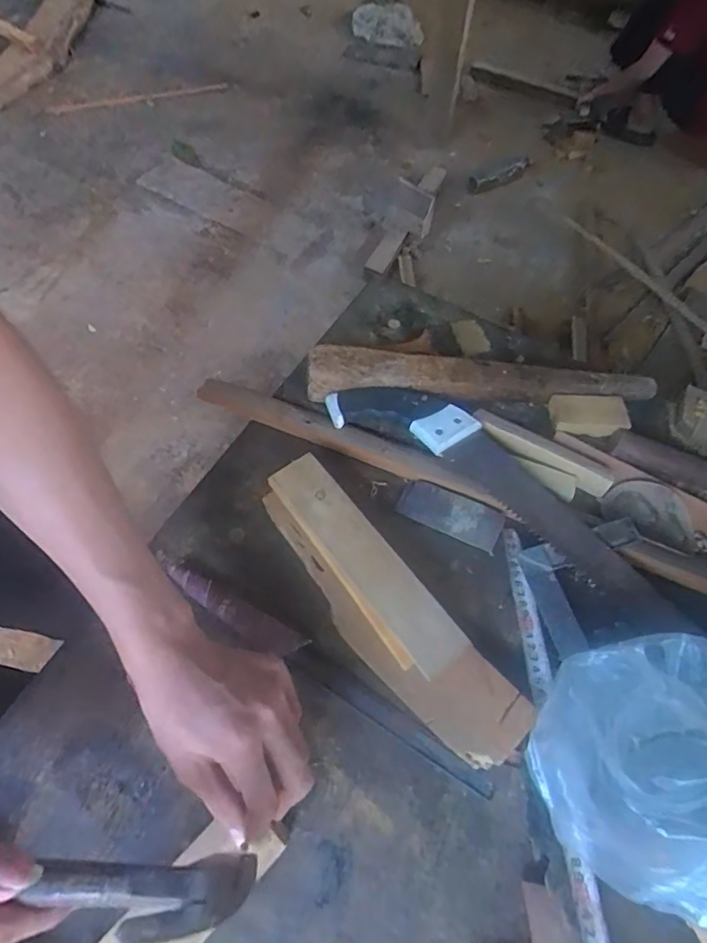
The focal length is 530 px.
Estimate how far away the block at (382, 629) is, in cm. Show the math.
Edges: (268, 480), (510, 755)
True span ~ 33.0 cm
Apparent span = sqrt((510 - 268)**2 + (755 - 480)**2) = 366 px
Distance from the camera = focal length * true span / apparent span = 530 * 33.0 / 366 = 47.8 cm
